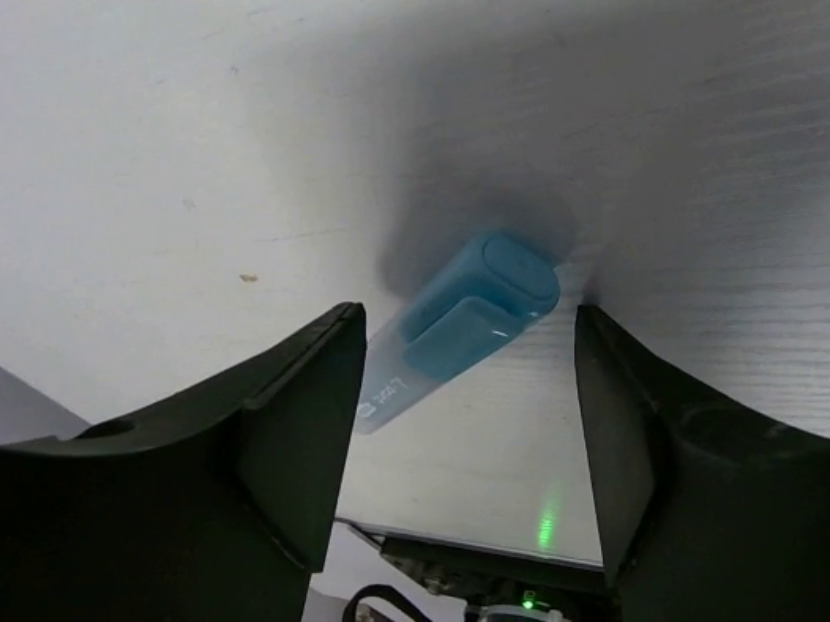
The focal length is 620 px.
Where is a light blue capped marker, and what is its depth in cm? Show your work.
Pixel: (463, 314)
Endpoints: (416, 293), (471, 367)
Apparent size = √((471 - 416)² + (367 - 293)²) = 92 px
True size ≈ 2.2 cm
Distance = focal length · true size / apparent size = 620 · 2.2 / 92 = 14.8 cm
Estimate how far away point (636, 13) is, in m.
0.090
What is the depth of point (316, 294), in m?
0.177
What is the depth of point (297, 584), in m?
0.100
